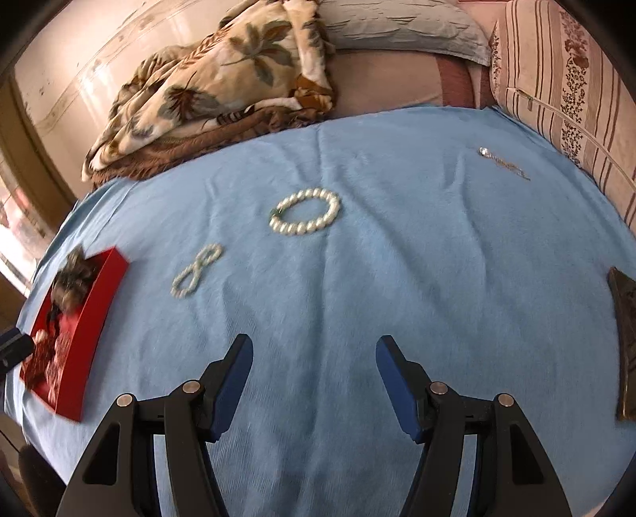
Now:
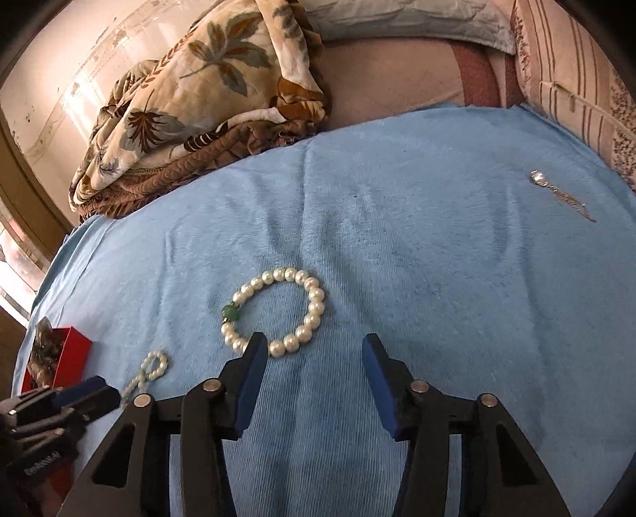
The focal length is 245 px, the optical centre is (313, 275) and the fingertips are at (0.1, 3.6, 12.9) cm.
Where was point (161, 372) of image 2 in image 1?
[216, 256]
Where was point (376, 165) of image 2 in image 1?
[370, 139]
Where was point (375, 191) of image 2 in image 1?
[369, 154]
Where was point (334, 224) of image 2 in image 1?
[342, 169]
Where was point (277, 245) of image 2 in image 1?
[305, 181]
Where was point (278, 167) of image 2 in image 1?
[297, 139]
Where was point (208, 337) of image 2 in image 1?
[257, 230]
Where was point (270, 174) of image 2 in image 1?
[292, 144]
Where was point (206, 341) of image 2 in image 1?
[256, 232]
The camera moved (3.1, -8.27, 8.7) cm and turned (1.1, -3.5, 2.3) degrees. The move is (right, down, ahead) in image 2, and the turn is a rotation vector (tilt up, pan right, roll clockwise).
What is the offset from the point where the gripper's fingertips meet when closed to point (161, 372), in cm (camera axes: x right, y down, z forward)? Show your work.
Match in image 1: (216, 256)
Lens distortion: too large to triangulate
Depth ≈ 14.6 cm
Right of the camera ≈ -11.3 cm
Down from the camera ≈ 7.2 cm
Offset = (right, down, depth) - fingertips = (-11.3, 7.2, 14.6) - (0.1, 3.6, 12.9) = (-11.4, 3.6, 1.7) cm
Would closing now pinch that exact spot? no
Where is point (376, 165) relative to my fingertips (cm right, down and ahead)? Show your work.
Match in image 1: (370, 139)
Lens distortion: too large to triangulate
Depth ≈ 22.1 cm
Right of the camera ≈ 6.3 cm
Down from the camera ≈ -11.0 cm
Offset = (right, down, depth) - fingertips = (6.3, -11.0, 22.1) - (0.1, 3.6, 12.9) = (6.2, -14.6, 9.2) cm
Would closing now pinch that exact spot? no
